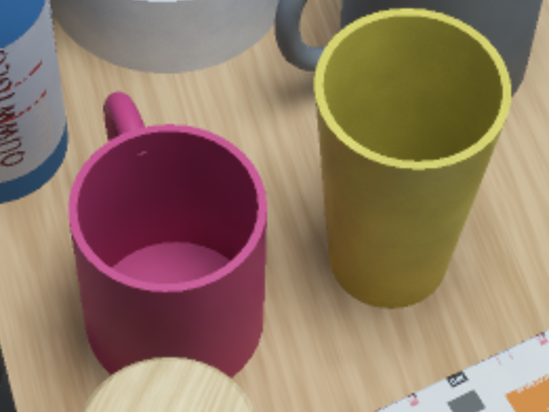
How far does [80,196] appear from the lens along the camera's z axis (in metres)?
0.625

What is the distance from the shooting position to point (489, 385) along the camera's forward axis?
2.071ft

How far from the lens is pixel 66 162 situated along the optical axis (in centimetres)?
72.4

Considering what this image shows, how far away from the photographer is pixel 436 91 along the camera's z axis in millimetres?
650

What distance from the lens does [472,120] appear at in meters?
0.643

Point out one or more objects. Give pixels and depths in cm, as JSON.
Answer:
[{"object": "cup", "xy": [411, 114], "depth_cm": 66.5}]
